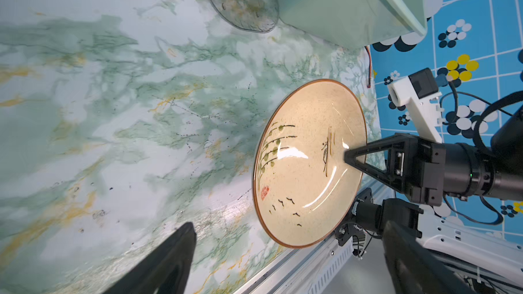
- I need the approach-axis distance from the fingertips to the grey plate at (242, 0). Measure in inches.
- 12.9in
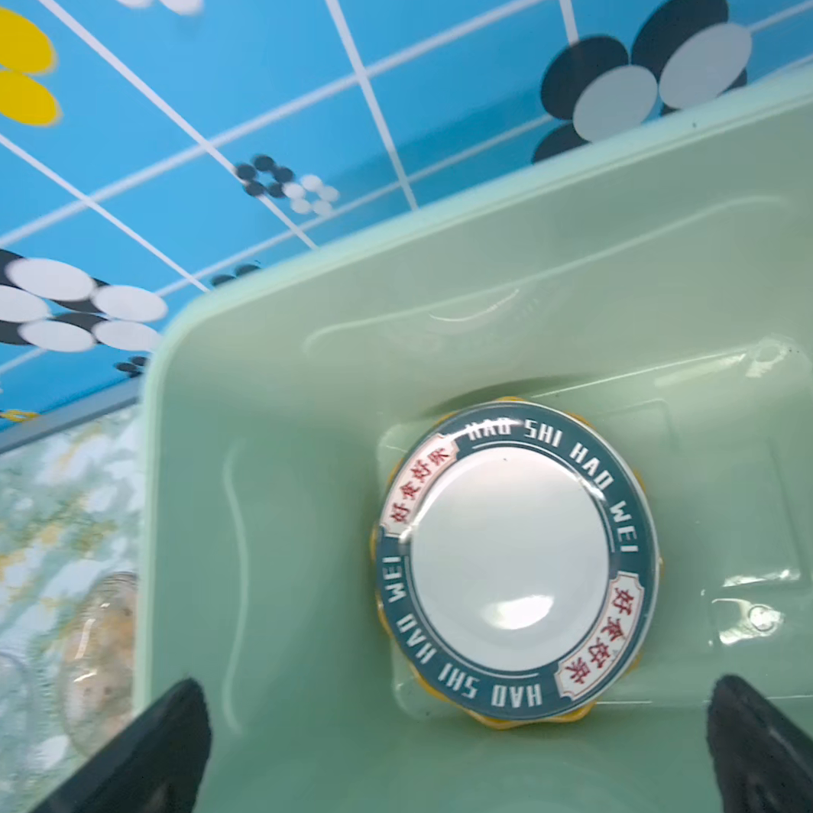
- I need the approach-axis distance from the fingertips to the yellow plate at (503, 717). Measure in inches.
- 5.2in
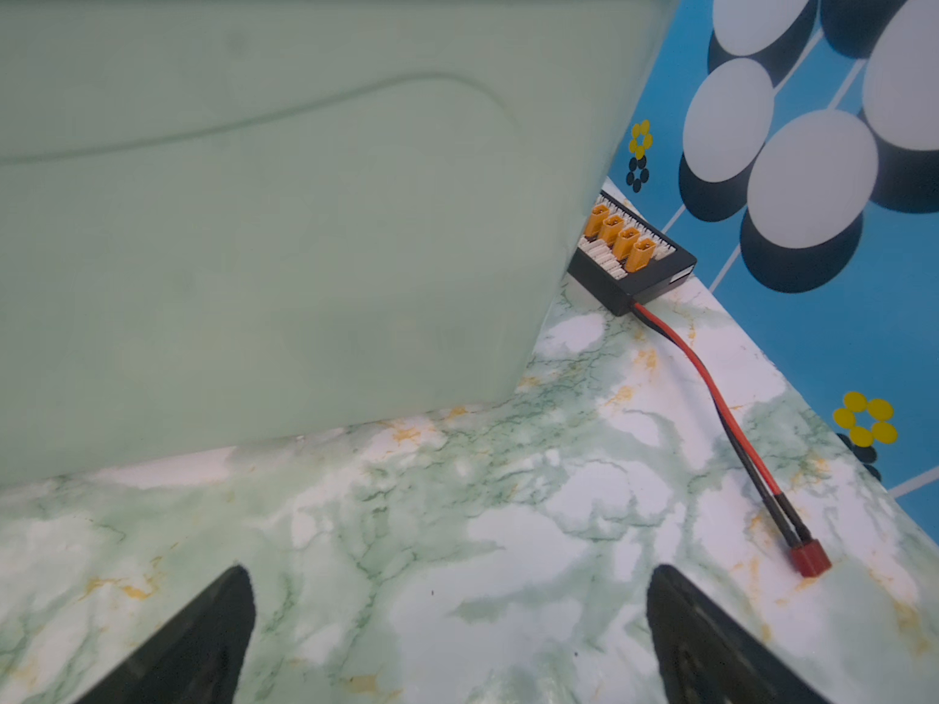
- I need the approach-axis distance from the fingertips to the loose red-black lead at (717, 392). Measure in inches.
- 4.7in
